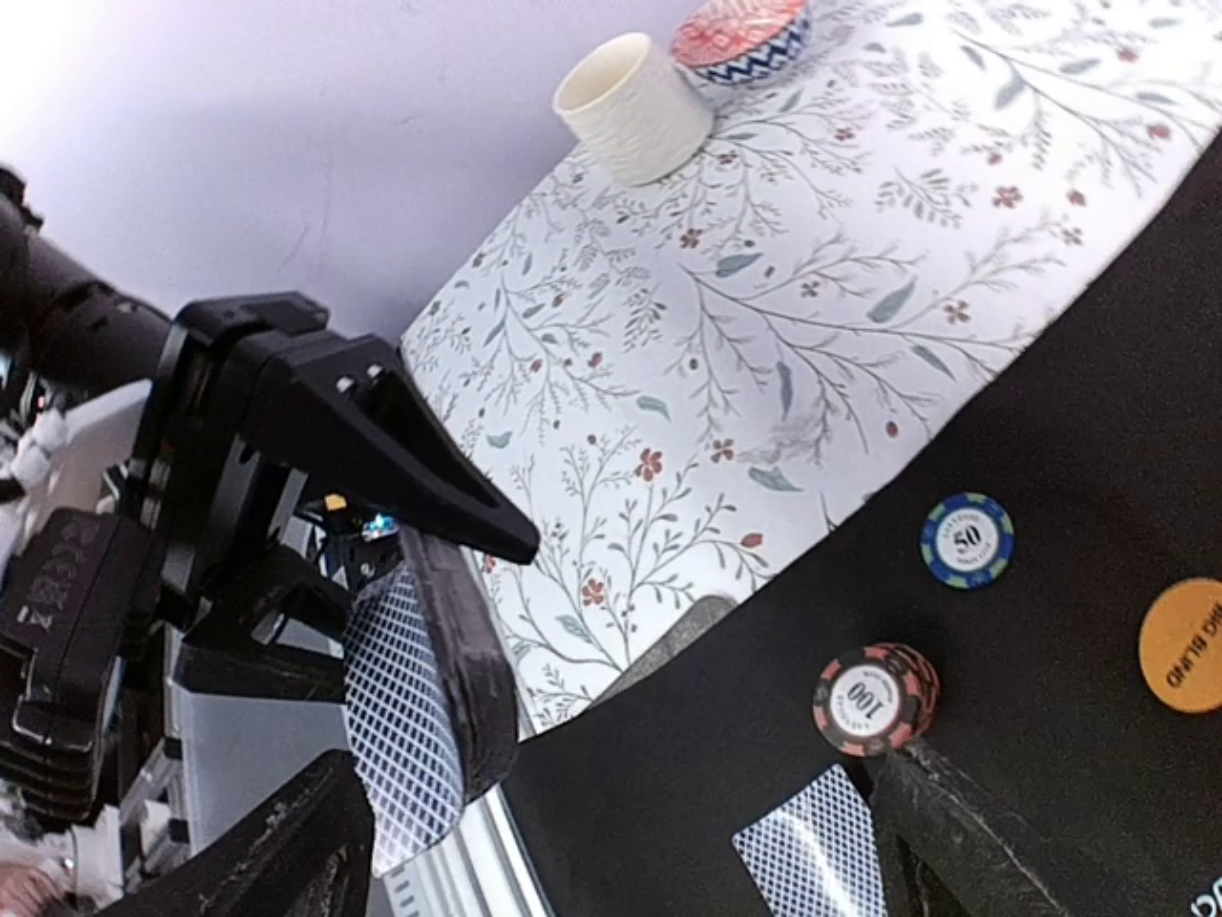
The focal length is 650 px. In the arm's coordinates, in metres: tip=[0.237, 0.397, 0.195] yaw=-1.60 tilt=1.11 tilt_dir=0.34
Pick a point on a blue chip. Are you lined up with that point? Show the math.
Blue chip: pixel (969, 530)
Going straight down, the gripper lands at: (894, 776)
Offset right in the picture ~ 0.048 m
Offset up in the picture ~ 0.091 m
Picture right, in the arm's axes = (cos(yaw), sin(yaw)) = (cos(-1.60), sin(-1.60)) = (-0.029, -1.000)
Picture up, in the arm's axes = (-sin(yaw), cos(yaw)) = (1.000, -0.029)
Move = offset right * picture right + offset up * picture up = 0.048 * (-0.029, -1.000) + 0.091 * (1.000, -0.029) = (0.090, -0.051) m
New position = tip + move = (0.237, 0.397) + (0.090, -0.051) = (0.327, 0.346) m
Distance to move = sqrt(0.090**2 + (-0.051)**2) = 0.103 m
Lined up (within 0.02 m)? 0.103 >= 0.02, so no
